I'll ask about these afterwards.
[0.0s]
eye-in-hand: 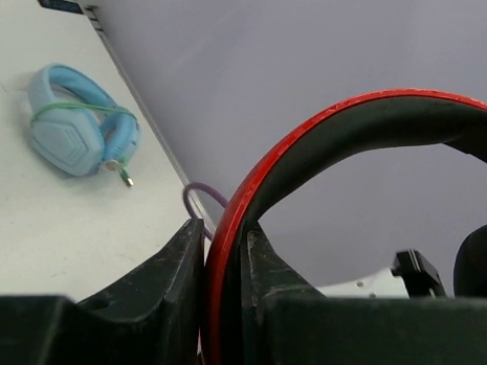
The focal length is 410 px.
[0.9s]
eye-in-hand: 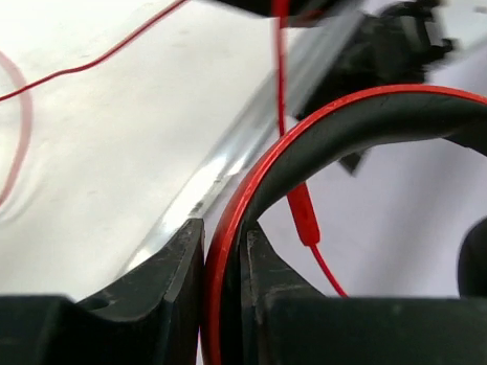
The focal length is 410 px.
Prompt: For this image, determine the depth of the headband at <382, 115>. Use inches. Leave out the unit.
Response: 5.5

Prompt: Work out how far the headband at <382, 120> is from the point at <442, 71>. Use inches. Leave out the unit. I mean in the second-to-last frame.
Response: 23.7

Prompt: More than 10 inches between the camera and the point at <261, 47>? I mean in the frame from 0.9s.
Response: Yep

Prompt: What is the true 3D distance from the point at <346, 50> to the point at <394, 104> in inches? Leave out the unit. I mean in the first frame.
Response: 24.7

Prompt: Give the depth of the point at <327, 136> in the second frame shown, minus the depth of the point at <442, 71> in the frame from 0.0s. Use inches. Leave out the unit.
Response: -20.6

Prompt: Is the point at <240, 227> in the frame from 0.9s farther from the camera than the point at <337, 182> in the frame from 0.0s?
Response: Nope

